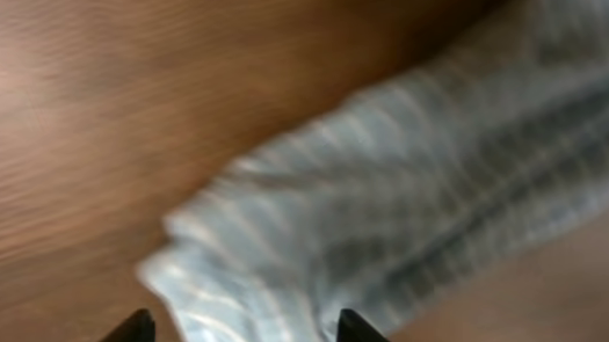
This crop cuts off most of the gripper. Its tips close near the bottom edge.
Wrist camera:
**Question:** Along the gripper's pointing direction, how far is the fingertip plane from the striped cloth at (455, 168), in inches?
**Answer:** 3.0

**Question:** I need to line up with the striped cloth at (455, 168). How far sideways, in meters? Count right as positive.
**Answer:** 0.088

